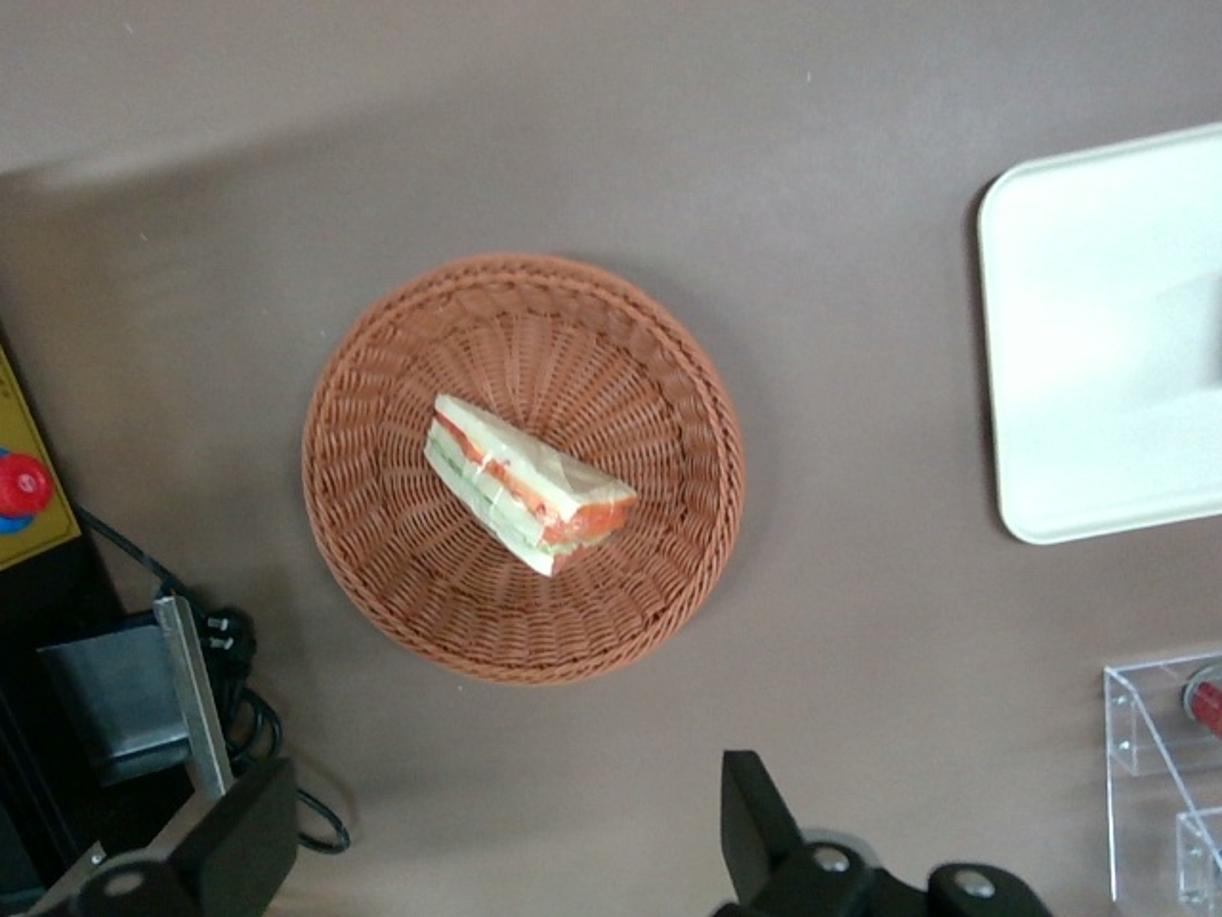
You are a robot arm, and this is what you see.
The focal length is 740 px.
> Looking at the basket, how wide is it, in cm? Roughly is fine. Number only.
29
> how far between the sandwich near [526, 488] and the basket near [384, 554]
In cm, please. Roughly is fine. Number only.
14
